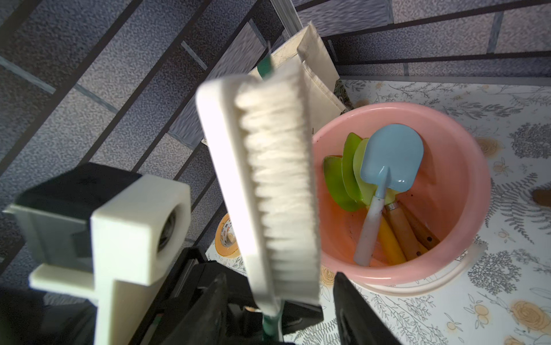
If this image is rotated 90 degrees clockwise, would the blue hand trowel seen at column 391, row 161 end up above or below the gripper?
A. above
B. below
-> B
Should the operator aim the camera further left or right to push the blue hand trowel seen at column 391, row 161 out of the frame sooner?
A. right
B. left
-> B
